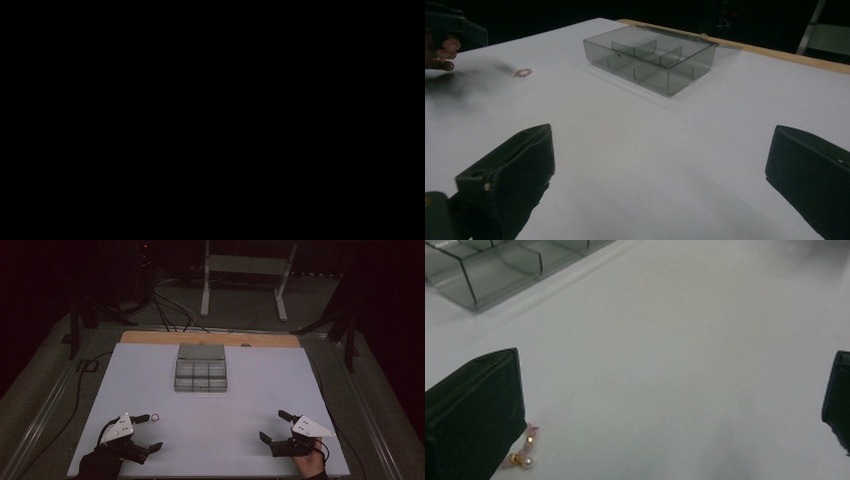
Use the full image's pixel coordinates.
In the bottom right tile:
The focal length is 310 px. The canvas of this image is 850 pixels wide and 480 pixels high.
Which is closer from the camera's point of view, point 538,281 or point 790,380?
point 790,380

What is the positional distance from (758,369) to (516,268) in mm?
192

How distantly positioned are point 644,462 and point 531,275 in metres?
0.179

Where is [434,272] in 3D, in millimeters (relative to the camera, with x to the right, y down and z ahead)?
(-149, -64, 224)

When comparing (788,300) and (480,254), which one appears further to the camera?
(788,300)

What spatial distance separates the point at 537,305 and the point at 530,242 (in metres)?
0.048

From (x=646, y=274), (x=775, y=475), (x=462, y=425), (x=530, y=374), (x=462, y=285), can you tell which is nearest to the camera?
(x=462, y=425)

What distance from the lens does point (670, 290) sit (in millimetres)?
263

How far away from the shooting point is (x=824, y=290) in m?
0.277

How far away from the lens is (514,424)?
0.083m

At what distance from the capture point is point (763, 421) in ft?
0.568

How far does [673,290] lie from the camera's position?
0.865 feet

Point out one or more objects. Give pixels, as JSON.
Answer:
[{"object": "smoky clear compartment box", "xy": [499, 243]}]

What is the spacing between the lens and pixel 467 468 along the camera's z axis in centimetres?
6.6

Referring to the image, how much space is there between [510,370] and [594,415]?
95 millimetres

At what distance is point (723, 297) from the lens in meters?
0.261

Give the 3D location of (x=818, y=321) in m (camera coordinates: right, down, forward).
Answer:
(0.146, -0.031, 0.243)

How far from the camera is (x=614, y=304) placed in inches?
9.64
